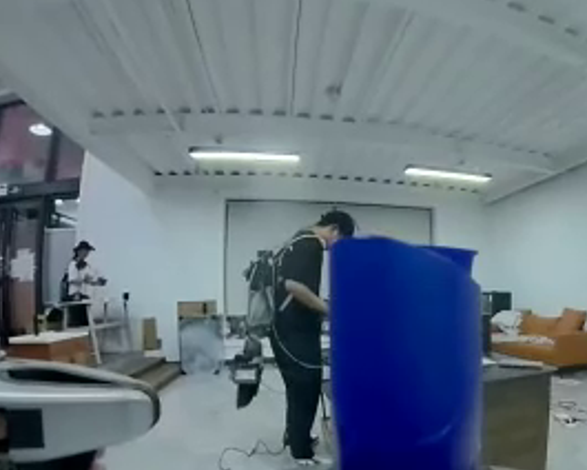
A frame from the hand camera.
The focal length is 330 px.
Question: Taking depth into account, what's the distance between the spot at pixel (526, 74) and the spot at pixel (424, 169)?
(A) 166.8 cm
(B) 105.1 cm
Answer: (A) 166.8 cm

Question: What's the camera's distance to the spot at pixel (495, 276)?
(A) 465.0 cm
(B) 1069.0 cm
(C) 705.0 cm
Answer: (A) 465.0 cm

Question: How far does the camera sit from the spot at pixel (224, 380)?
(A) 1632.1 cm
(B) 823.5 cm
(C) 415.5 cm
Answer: (C) 415.5 cm

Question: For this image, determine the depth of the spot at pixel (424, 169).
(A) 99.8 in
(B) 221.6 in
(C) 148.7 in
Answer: (C) 148.7 in

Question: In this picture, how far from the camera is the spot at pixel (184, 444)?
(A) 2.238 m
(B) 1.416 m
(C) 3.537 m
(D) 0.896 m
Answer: (A) 2.238 m

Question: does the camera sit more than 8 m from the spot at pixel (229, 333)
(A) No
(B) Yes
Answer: (A) No

